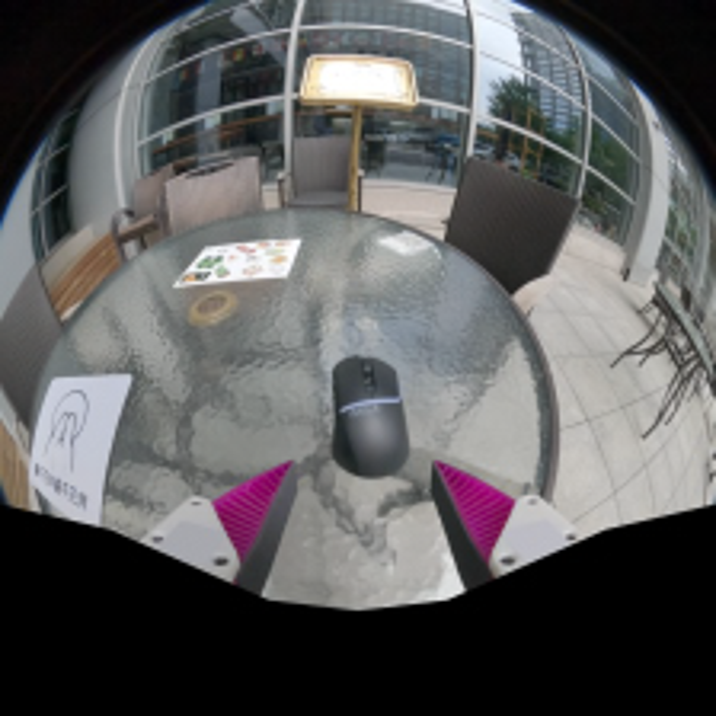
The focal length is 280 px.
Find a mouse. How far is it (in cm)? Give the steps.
Pixel: (372, 429)
Edge pixels: (337, 415), (404, 415)
Apparent size = 404 - 337 = 67 px
Real size ~ 5.3 cm
Distance = focal length * real size / apparent size = 280 * 5.3 / 67 = 22.1 cm
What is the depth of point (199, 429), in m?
0.228
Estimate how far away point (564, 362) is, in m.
1.412
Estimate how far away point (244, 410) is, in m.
0.248
